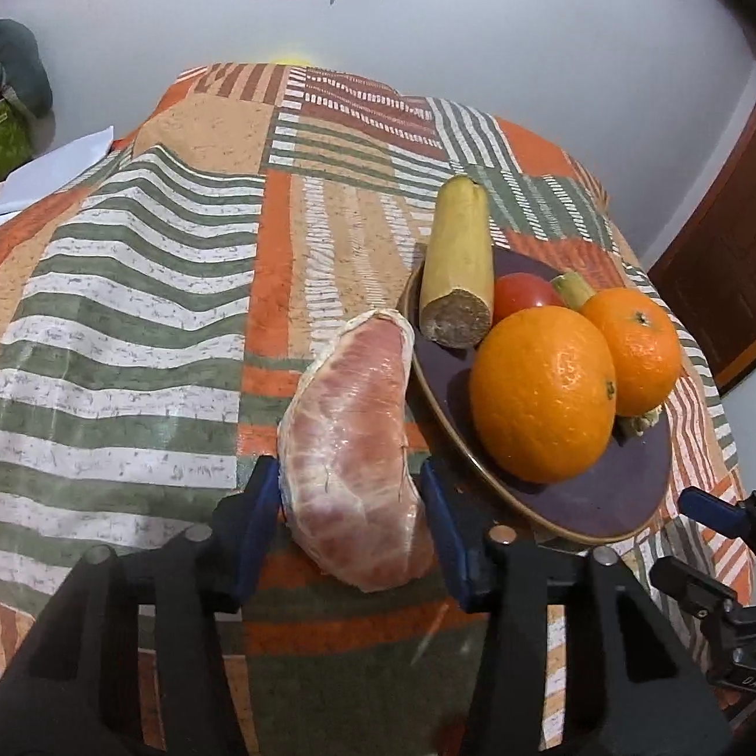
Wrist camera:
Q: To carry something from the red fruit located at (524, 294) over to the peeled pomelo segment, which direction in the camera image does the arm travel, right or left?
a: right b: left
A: b
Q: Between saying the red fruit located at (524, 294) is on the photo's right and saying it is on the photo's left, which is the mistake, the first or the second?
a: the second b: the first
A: a
